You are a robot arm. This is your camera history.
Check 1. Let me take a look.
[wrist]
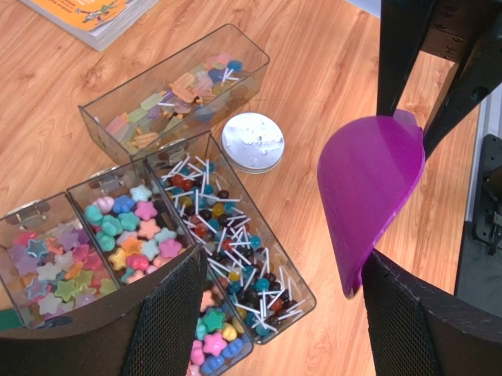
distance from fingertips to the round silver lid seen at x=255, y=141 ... 363mm
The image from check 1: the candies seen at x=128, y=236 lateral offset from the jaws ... left 169mm
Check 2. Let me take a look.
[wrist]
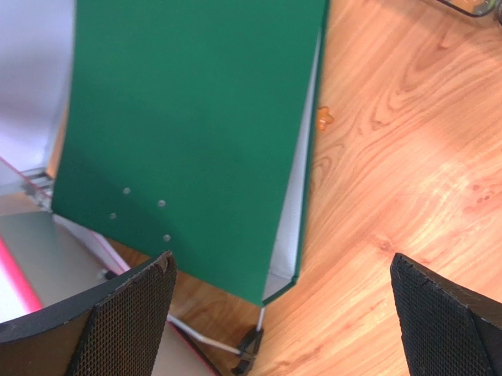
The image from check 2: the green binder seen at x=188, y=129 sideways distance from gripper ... left 92mm
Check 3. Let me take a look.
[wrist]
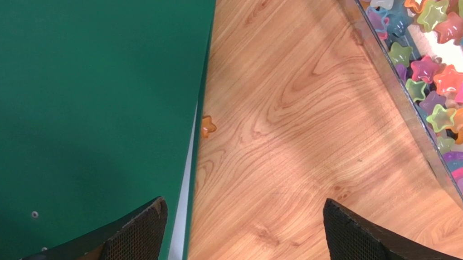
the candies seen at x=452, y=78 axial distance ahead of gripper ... 113mm
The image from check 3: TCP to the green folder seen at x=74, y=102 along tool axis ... 119mm
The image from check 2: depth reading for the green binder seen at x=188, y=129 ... 351mm
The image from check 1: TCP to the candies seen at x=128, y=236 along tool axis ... 151mm
